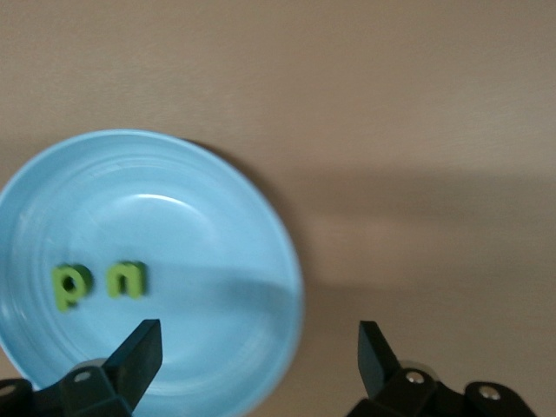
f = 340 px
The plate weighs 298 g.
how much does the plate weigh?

298 g

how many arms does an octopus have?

An octopus has eight arms.

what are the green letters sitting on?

the blue plate

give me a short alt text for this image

Tabletop view from a robot gripper

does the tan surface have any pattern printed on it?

No, it looks plain, with just some soft shadows and a faint sheen.

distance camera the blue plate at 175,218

The scene depth at the blue plate at 175,218 is 21.6 cm.

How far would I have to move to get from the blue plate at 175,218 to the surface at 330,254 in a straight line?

A string stretched from the blue plate at 175,218 to the surface at 330,254 would measure 10.3 cm.

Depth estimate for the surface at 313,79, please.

The estimated depth of the surface at 313,79 from the camera is 20.2 cm.

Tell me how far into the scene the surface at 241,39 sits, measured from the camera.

From where the picture was taken, the surface at 241,39 is about 20.0 cm away.

